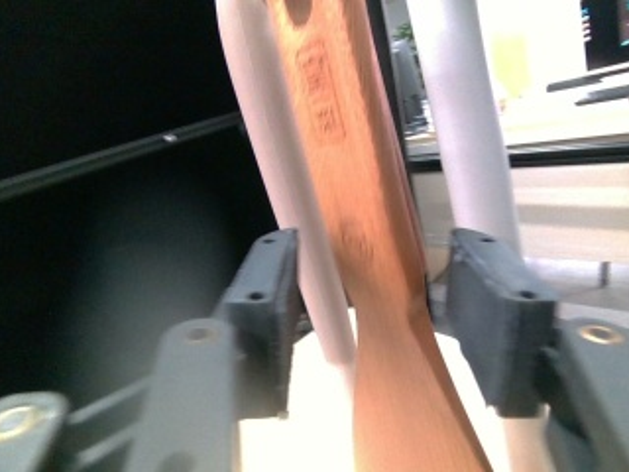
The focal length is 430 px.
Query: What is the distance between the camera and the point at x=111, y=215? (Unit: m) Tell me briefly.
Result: I'd estimate 1.25m.
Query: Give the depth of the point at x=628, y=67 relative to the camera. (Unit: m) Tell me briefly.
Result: Around 1.37m.
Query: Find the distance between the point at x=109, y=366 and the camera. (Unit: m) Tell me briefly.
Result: Around 1.28m.
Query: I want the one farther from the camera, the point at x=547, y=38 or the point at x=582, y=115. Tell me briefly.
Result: Farther: the point at x=547, y=38
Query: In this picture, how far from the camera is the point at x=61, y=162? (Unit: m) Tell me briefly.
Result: Maybe 1.16m.
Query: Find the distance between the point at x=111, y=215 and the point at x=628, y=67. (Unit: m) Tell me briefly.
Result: About 1.72m apart.
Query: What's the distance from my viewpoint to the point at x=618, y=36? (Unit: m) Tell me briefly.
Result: Around 1.36m.
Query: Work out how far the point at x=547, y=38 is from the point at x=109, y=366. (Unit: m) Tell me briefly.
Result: My estimate is 1.95m.
